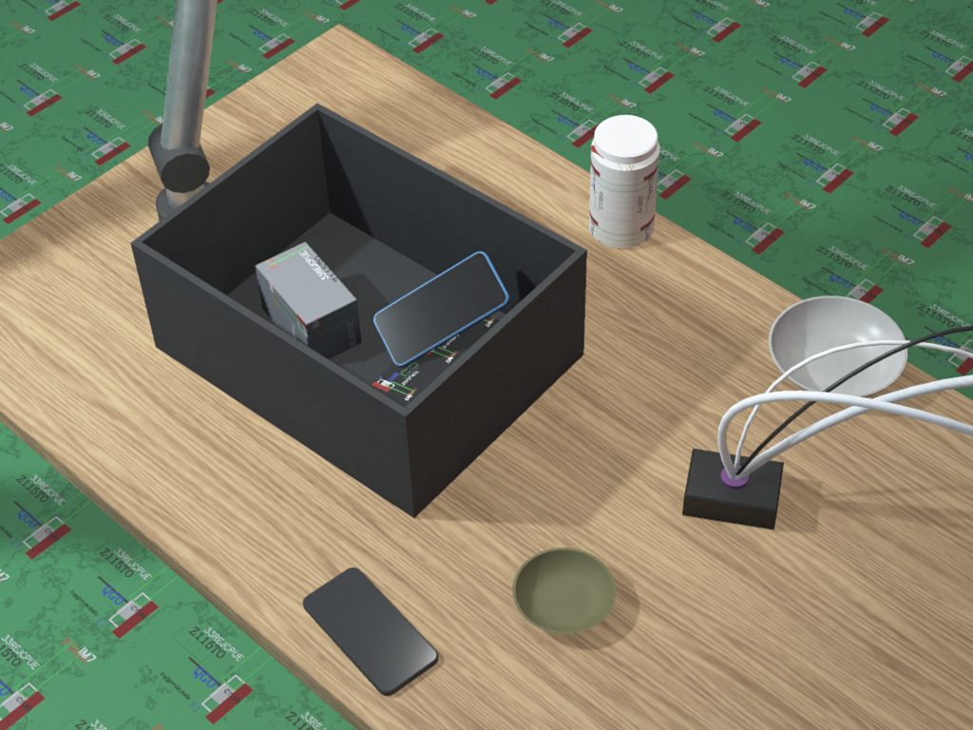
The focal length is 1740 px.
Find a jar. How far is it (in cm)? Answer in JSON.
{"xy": [623, 182], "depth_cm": 203.9}
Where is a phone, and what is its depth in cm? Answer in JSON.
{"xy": [371, 631], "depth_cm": 176.0}
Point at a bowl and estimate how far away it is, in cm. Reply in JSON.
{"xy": [831, 330], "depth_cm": 202.1}
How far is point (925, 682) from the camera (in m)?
1.717
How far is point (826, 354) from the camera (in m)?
1.725
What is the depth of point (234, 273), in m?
2.076
